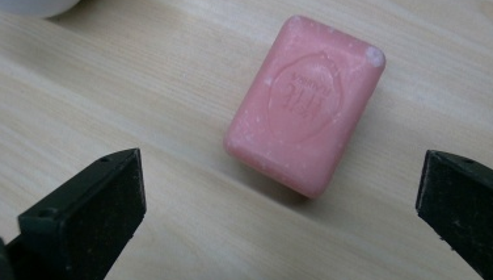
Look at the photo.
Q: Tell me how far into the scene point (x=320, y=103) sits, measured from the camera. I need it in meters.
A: 0.125 meters.
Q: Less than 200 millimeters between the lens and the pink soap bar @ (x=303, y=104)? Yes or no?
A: Yes.
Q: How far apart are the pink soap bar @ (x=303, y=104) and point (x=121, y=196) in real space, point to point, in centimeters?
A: Estimated: 8.2 centimeters.
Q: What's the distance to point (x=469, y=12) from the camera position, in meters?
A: The camera is 0.148 meters from point (x=469, y=12).
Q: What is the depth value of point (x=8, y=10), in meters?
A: About 0.148 meters from the camera.
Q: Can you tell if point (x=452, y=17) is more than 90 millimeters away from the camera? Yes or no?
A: Yes.
